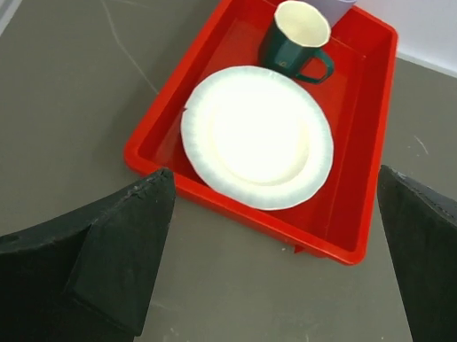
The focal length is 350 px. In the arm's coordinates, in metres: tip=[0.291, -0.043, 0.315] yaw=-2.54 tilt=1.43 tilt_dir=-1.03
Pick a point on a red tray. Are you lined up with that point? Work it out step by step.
Red tray: at (327, 226)
Where the gripper would land if lowered straight down: (178, 275)
Gap right in the picture ≈ 0.189 m
Gap up in the picture ≈ 0.074 m
Picture right, in the arm's axes = (cos(yaw), sin(yaw)) = (cos(-2.54), sin(-2.54)) = (-0.824, -0.566)
Picture up, in the arm's axes = (-sin(yaw), cos(yaw)) = (0.566, -0.824)
Move = gap right × picture right + gap up × picture up = 0.189 × (-0.824, -0.566) + 0.074 × (0.566, -0.824) = (-0.114, -0.168) m
Goal = tip + move = (0.291, -0.043) + (-0.114, -0.168) = (0.177, -0.211) m
Distance to move = √((-0.114)² + (-0.168)²) = 0.203 m
Lined up (within 0.02 m)? 0.203 ≥ 0.02, so no
